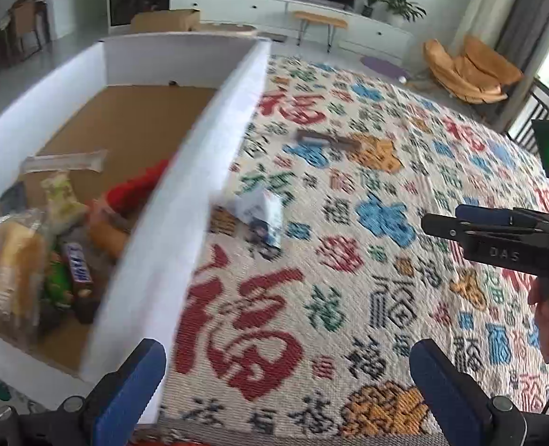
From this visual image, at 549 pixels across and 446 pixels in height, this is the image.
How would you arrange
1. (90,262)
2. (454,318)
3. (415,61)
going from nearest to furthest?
(90,262) < (454,318) < (415,61)

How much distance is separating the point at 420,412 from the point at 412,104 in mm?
597

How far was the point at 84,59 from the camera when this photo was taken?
1.157 ft

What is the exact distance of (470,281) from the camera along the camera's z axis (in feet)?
0.909

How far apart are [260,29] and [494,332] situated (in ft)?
9.718

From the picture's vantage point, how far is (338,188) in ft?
1.110

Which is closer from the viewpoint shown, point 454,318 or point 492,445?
point 492,445

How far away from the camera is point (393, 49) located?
2.277 m

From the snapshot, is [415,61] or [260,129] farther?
[415,61]

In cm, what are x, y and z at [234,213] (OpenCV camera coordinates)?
(-3.9, -0.9, 28.1)

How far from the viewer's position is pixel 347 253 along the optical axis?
28.0cm

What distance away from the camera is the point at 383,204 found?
333mm

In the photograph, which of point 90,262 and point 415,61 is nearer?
point 90,262

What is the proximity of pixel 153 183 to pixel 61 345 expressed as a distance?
0.173 metres

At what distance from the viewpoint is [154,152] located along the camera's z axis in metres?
0.334

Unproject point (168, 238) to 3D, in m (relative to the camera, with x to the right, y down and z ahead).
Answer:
(-0.064, 0.008, 0.168)

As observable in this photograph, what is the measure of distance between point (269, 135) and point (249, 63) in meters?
0.107

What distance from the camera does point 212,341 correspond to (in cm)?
20.9

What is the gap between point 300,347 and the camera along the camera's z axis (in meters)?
0.216

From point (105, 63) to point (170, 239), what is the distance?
0.464 m

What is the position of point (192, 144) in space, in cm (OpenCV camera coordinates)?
(-5.8, -5.7, 19.7)

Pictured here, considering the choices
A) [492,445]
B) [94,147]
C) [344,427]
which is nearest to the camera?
[492,445]

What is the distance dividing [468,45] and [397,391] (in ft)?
9.121
